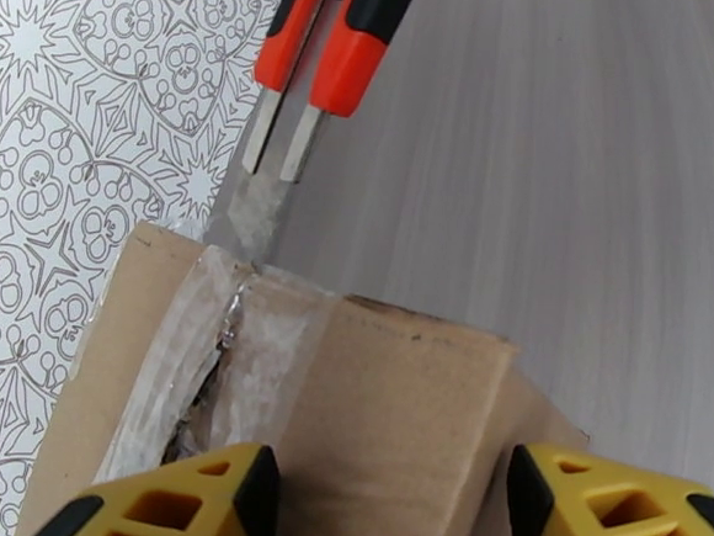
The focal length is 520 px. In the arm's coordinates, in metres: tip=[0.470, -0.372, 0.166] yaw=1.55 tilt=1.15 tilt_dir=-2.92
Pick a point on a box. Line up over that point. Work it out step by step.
Box: pixel (390, 410)
Going straight down, the gripper lands at: (400, 473)
Gap right in the picture ≈ 0.004 m
Gap up in the picture ≈ 0.010 m
Picture right, in the arm's axes = (cos(yaw), sin(yaw)) = (cos(1.55), sin(1.55)) = (0.021, 1.000)
Picture up, in the arm's axes = (-sin(yaw), cos(yaw)) = (-1.000, 0.021)
Move = gap right · picture right + gap up · picture up = 0.004 · (0.021, 1.000) + 0.010 · (-1.000, 0.021) = (-0.010, 0.004) m
Goal = tip + move = (0.470, -0.372) + (-0.010, 0.004) = (0.460, -0.368) m
Distance to move = √((-0.010)² + 0.004²) = 0.011 m
Lined up before moving (within 0.02 m)? 0.011 < 0.02, so yes
